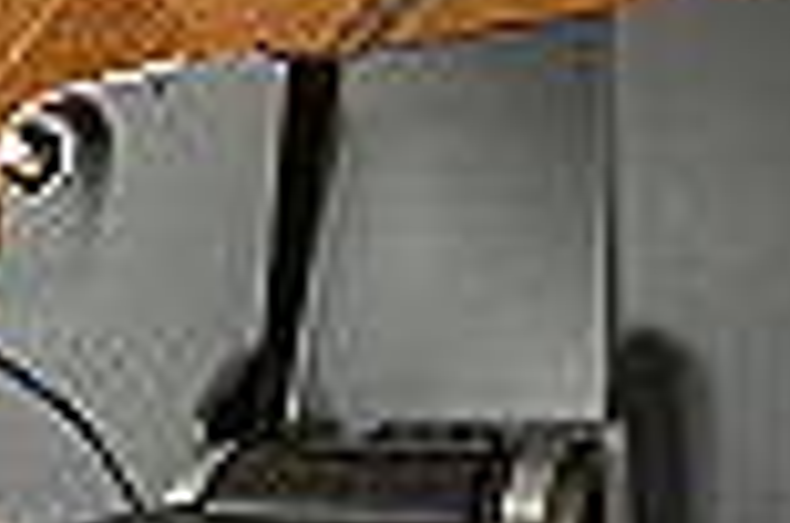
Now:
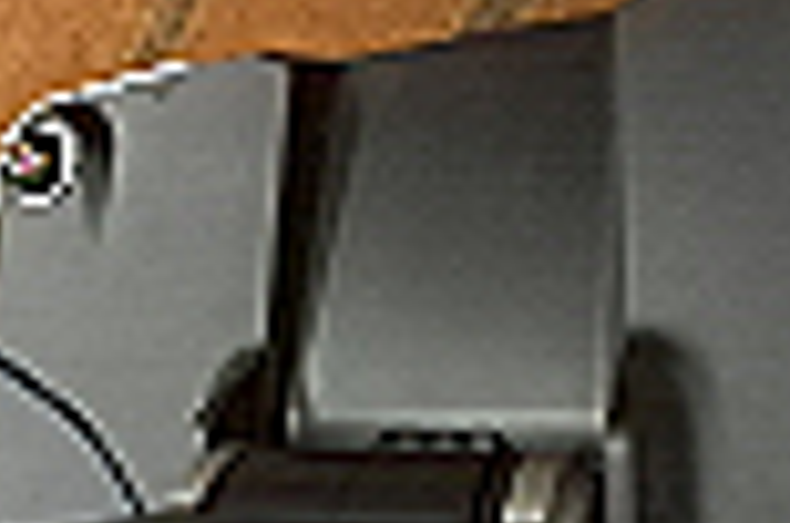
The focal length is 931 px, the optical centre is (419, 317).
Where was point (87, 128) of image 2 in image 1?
on the gripper
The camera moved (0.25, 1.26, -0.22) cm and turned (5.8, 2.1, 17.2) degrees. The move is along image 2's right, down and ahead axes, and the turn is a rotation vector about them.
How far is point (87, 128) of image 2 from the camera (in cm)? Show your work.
Match in image 1: it moves with the camera, so can't triangulate
Depth ≈ 57.0 cm
